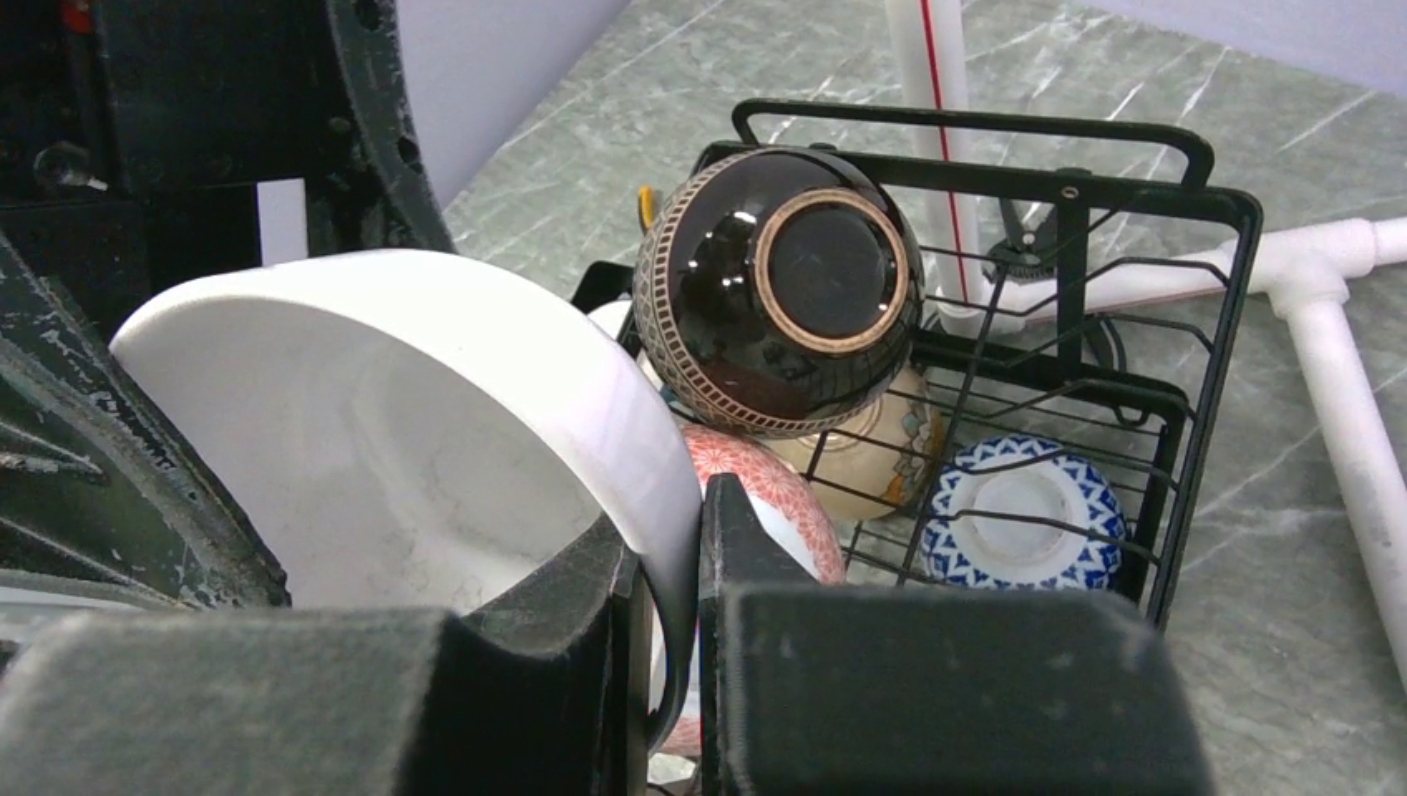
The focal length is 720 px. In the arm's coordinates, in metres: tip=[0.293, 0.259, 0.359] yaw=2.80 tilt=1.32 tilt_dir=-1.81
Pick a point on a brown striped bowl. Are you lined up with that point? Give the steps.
Brown striped bowl: at (772, 291)
Spot straight below the gripper: (688, 485)
Offset right in the picture ≈ 0.002 m
Offset up in the picture ≈ 0.079 m
Picture right, in the arm's axes = (cos(yaw), sin(yaw)) = (cos(2.80), sin(2.80)) = (-0.942, 0.335)
Picture up, in the arm's axes = (-sin(yaw), cos(yaw)) = (-0.335, -0.942)
Move = offset right × picture right + offset up × picture up = 0.002 × (-0.942, 0.335) + 0.079 × (-0.335, -0.942) = (-0.028, -0.074) m
Goal = tip + move = (0.293, 0.259) + (-0.028, -0.074) = (0.265, 0.185) m
Distance to move = √((-0.028)² + (-0.074)²) = 0.079 m
Lined up (within 0.02 m)? 0.079 ≥ 0.02, so no
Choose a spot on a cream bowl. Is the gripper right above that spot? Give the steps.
Cream bowl: at (863, 465)
Spot straight below the gripper: (688, 485)
Offset right in the picture ≈ -0.014 m (measured in the arm's xy plane; from this camera angle, the point appears right of the landing spot)
Offset up in the picture ≈ 0.091 m
Picture right, in the arm's axes = (cos(yaw), sin(yaw)) = (cos(2.80), sin(2.80)) = (-0.942, 0.335)
Picture up, in the arm's axes = (-sin(yaw), cos(yaw)) = (-0.335, -0.942)
Move = offset right × picture right + offset up × picture up = -0.014 × (-0.942, 0.335) + 0.091 × (-0.335, -0.942) = (-0.017, -0.090) m
Goal = tip + move = (0.293, 0.259) + (-0.017, -0.090) = (0.276, 0.169) m
Distance to move = √((-0.017)² + (-0.090)²) = 0.092 m
Lined up (within 0.02 m)? 0.092 ≥ 0.02, so no
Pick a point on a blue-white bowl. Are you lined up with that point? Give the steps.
Blue-white bowl: at (1021, 524)
Spot straight below the gripper: (688, 485)
Offset right in the picture ≈ 0.065 m
Offset up in the picture ≈ 0.048 m (measured in the arm's xy plane; from this camera angle, the point appears below the landing spot)
Picture right, in the arm's axes = (cos(yaw), sin(yaw)) = (cos(2.80), sin(2.80)) = (-0.942, 0.335)
Picture up, in the arm's axes = (-sin(yaw), cos(yaw)) = (-0.335, -0.942)
Move = offset right × picture right + offset up × picture up = 0.065 × (-0.942, 0.335) + 0.048 × (-0.335, -0.942) = (-0.077, -0.023) m
Goal = tip + move = (0.293, 0.259) + (-0.077, -0.023) = (0.216, 0.236) m
Distance to move = √((-0.077)² + (-0.023)²) = 0.080 m
Lined up (within 0.02 m)? 0.080 ≥ 0.02, so no
